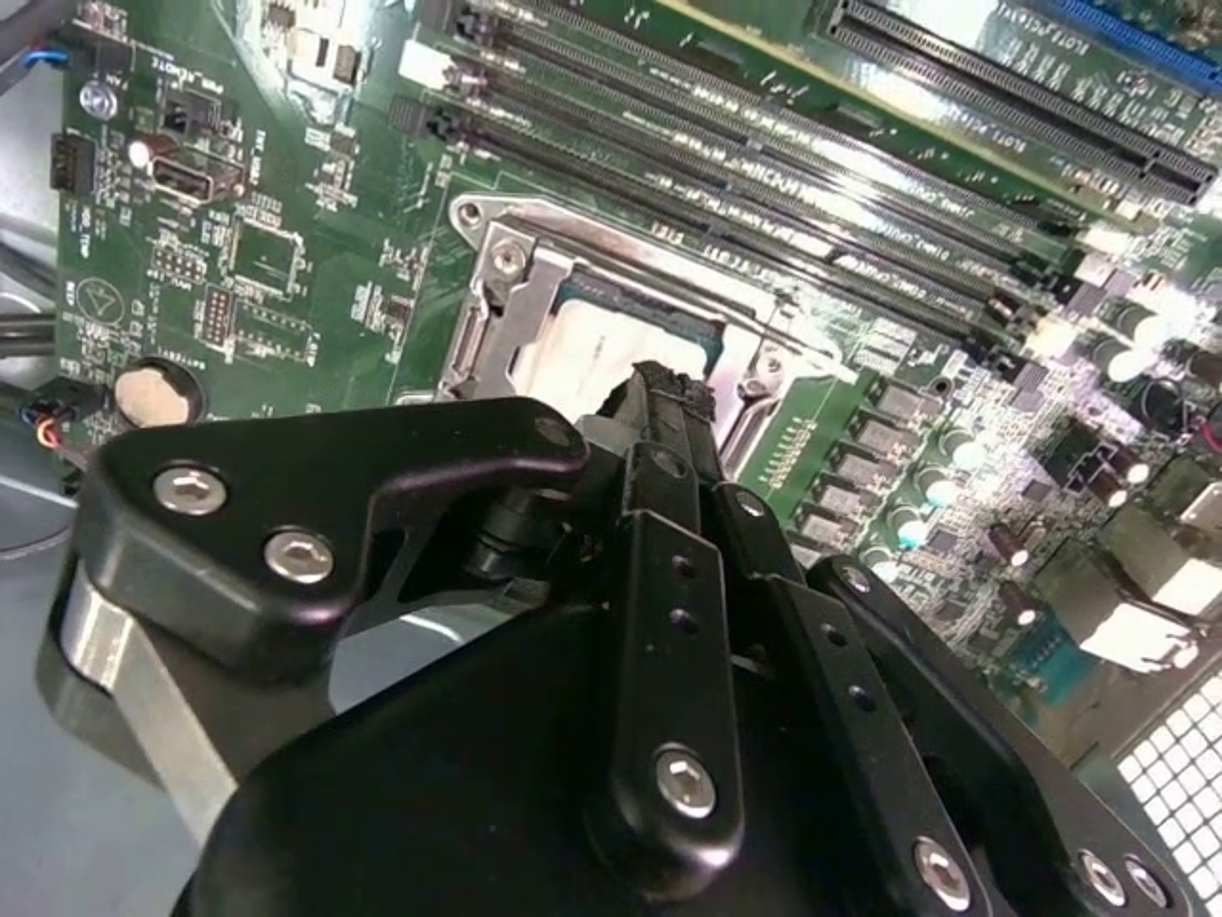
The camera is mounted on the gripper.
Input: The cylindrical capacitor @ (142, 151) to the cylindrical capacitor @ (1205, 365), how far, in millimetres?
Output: roughly 254 mm
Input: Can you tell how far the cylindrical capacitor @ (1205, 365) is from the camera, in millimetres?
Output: roughly 183 mm
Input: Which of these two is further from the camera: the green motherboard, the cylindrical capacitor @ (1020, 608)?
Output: the cylindrical capacitor
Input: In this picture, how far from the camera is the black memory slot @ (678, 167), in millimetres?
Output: roughly 170 mm
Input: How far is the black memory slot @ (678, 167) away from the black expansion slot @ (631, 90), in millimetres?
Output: roughly 19 mm
